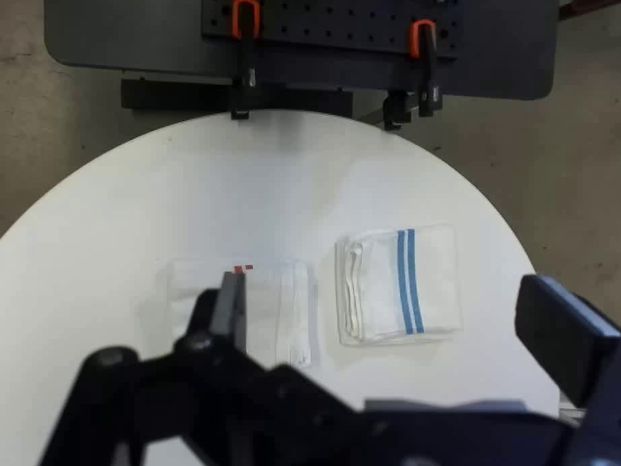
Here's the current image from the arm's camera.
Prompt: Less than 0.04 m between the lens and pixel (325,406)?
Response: no

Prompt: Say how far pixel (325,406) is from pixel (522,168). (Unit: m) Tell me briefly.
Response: From pixel (325,406) to pixel (522,168) it is 1.77 m.

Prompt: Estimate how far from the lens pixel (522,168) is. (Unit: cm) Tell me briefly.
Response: Pixel (522,168) lies at roughly 169 cm from the camera.

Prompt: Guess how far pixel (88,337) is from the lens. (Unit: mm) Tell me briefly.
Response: In this image, the depth of pixel (88,337) is roughly 649 mm.

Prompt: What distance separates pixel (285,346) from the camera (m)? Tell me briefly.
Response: In camera coordinates, pixel (285,346) has a depth of 0.64 m.

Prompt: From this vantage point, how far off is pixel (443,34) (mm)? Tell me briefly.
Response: Pixel (443,34) is at a depth of 606 mm.

